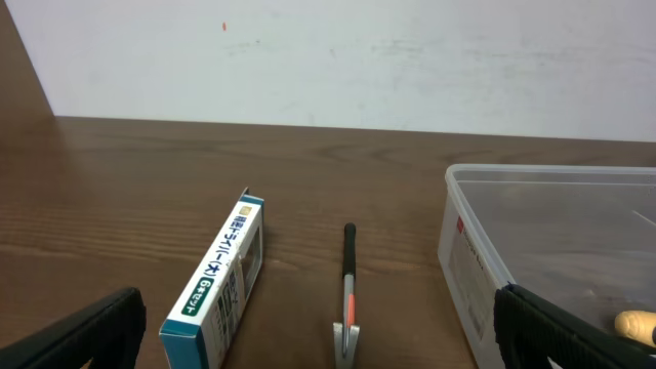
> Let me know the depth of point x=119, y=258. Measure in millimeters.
331 mm.
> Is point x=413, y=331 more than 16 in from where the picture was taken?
No.
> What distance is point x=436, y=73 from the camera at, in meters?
0.540 m.
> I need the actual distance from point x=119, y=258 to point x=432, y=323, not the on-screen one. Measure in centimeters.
30.5 cm.
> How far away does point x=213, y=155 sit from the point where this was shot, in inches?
20.5 in.
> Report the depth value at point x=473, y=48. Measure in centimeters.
51.5 cm.
